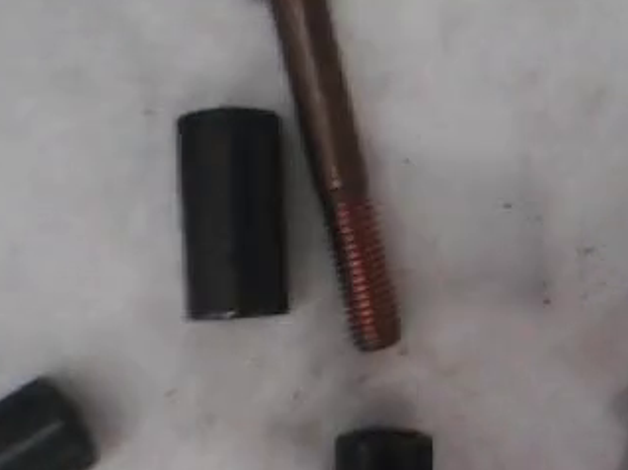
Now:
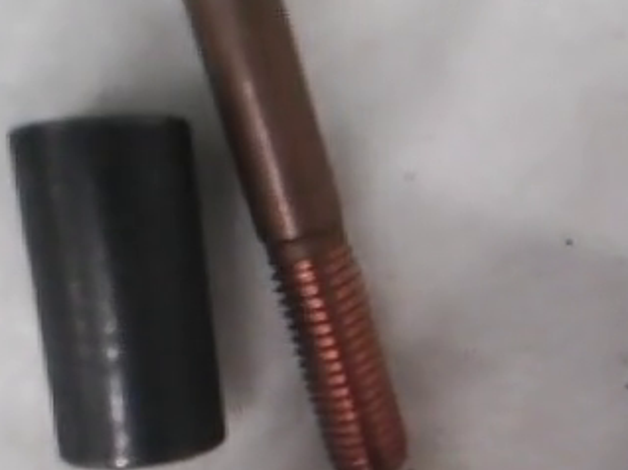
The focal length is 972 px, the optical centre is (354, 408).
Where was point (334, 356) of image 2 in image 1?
[357, 265]
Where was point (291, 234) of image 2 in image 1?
[336, 185]
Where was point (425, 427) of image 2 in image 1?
[414, 322]
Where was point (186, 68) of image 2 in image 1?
[276, 87]
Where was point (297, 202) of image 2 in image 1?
[341, 166]
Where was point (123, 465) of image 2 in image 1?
[228, 316]
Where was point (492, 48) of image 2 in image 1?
[458, 82]
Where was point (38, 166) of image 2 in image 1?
[192, 136]
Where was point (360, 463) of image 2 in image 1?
[371, 338]
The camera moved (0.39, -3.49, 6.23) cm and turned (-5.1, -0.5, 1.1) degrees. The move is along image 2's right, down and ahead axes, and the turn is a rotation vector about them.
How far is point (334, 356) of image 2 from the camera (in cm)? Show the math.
In image 1: (357, 265)
Lens distortion: small
With the camera's turn undone = (357, 265) rotated by (5.1, 0.5, -1.1) degrees = (362, 175)
Disparity in y = 175 − 356 = -181 px
Pixels from centre = 175 − 408 = -233 px
Depth = (focal length × move down − pixels from centre × move ahead) ÷ disparity = (972 × (-3.49) − (-233) × 6.23) ÷ (-181) = (-3392.28 − (-1451.59)) ÷ (-181) = -1940.69 ÷ (-181) = 10.7 cm
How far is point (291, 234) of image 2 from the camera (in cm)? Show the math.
In image 1: (336, 185)
Lens distortion: small
With the camera's turn undone = (336, 185) rotated by (5.1, 0.5, -1.1) degrees = (339, 92)
Disparity in y = 92 − 234 = -142 px
Pixels from centre = 92 − 408 = -316 px
Depth = (focal length × move down − pixels from centre × move ahead) ÷ disparity = (972 × (-3.49) − (-316) × 6.23) ÷ (-142) = (-3392.28 − (-1968.68)) ÷ (-142) = -1423.6 ÷ (-142) = 10.0 cm
